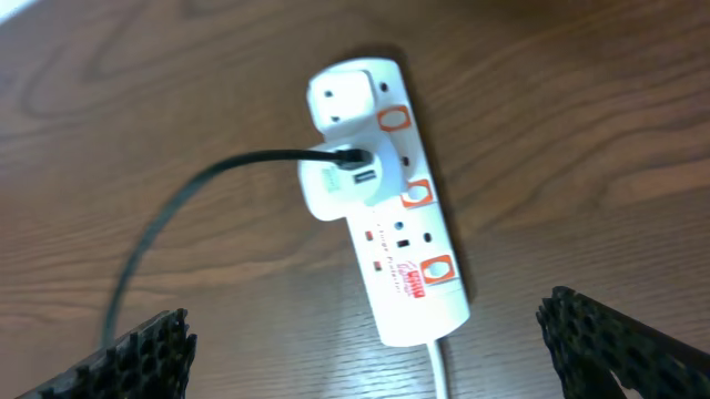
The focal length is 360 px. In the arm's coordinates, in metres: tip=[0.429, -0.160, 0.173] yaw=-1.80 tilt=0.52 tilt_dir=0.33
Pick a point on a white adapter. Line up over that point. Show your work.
White adapter: at (381, 194)
Going straight down, the gripper lands at: (420, 251)
Offset right in the image ≈ -0.021 m
Offset up in the image ≈ 0.038 m
Image right, in the arm's axes = (cos(yaw), sin(yaw)) = (cos(-1.80), sin(-1.80)) = (-0.227, -0.974)
Image up, in the arm's axes = (-sin(yaw), cos(yaw)) = (0.974, -0.227)
Move = offset right · image right + offset up · image up = -0.021 · (-0.227, -0.974) + 0.038 · (0.974, -0.227) = (0.042, 0.012) m
Target = tip + move = (0.429, -0.160) + (0.042, 0.012) = (0.471, -0.148) m
Distance to move = √(0.042² + 0.012²) = 0.044 m
Lined up before the move (within 0.02 m)? 0.044 ≥ 0.02, so no
